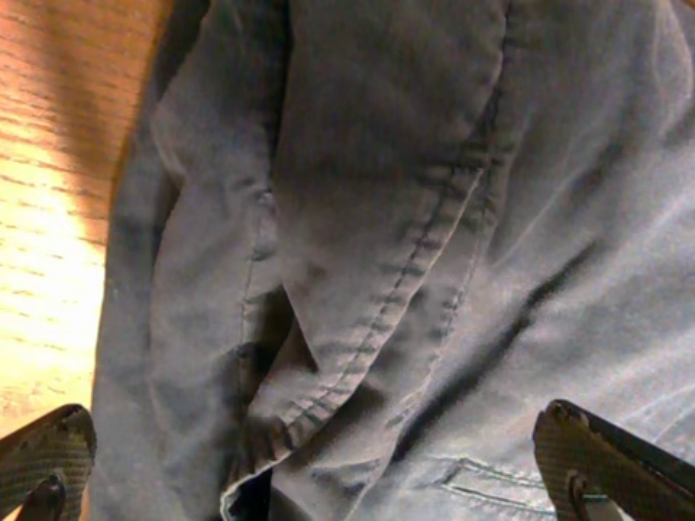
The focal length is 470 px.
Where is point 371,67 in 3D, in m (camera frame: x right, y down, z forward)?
(0.006, -0.049, 0.120)

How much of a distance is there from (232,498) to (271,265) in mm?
75

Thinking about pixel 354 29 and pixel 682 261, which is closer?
pixel 354 29

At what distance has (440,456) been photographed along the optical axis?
169mm

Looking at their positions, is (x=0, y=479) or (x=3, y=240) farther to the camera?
(x=3, y=240)

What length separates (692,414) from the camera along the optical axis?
0.191 metres

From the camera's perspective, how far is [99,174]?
0.124 metres

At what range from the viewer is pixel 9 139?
4.51 inches

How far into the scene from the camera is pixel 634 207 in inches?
6.05

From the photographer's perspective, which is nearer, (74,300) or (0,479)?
(0,479)

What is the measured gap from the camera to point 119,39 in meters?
0.113

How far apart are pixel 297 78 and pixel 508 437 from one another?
14.0cm

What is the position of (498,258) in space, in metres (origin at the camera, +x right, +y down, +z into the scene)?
(0.048, -0.001, 0.152)

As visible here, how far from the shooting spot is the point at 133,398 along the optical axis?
14.9 cm

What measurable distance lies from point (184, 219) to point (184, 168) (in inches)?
0.56

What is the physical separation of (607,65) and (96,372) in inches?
7.08

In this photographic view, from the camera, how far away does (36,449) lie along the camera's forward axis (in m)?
0.073
